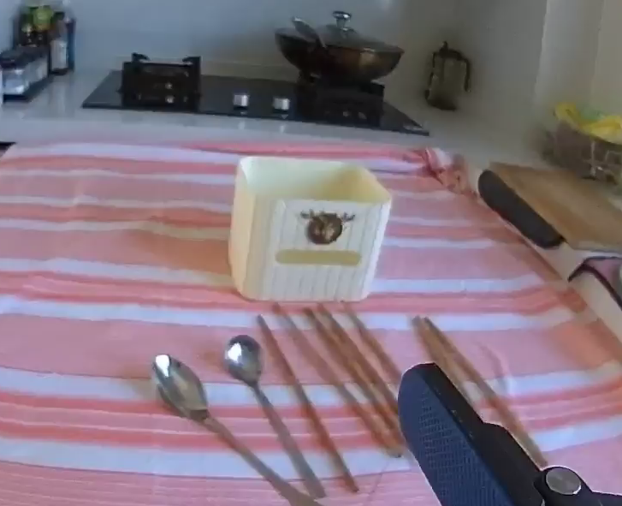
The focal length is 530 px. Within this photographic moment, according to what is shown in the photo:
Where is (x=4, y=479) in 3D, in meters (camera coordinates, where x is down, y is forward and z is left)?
(0.170, 0.310, 0.209)

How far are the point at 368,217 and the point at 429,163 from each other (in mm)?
523

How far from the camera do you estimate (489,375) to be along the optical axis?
1.761 ft

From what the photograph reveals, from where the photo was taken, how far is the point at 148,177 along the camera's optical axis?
2.730 ft

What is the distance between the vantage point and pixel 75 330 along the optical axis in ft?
1.55

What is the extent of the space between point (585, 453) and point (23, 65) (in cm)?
118.6

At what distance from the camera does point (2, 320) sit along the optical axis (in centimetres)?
45.9

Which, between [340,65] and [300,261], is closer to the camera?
[300,261]

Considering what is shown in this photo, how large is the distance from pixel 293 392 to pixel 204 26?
1.23 m

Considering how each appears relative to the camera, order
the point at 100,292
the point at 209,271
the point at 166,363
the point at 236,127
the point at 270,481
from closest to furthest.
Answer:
the point at 270,481 → the point at 166,363 → the point at 100,292 → the point at 209,271 → the point at 236,127

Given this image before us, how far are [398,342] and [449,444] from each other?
18.59 inches

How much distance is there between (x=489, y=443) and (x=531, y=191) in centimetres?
85.9

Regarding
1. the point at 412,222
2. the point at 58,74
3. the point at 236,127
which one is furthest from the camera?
the point at 58,74

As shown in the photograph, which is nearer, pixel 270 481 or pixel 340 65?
pixel 270 481

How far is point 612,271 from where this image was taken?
0.65m

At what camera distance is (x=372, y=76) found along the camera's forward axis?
1203mm

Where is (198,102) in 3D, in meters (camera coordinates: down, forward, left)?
(-0.330, 1.106, 0.240)

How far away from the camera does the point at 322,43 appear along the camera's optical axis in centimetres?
108.3

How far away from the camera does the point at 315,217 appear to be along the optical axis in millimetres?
548

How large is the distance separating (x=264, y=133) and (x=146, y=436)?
697 millimetres

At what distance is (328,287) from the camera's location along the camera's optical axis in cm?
59.7

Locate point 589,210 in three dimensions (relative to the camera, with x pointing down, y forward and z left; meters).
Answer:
(-0.062, 0.827, -0.492)
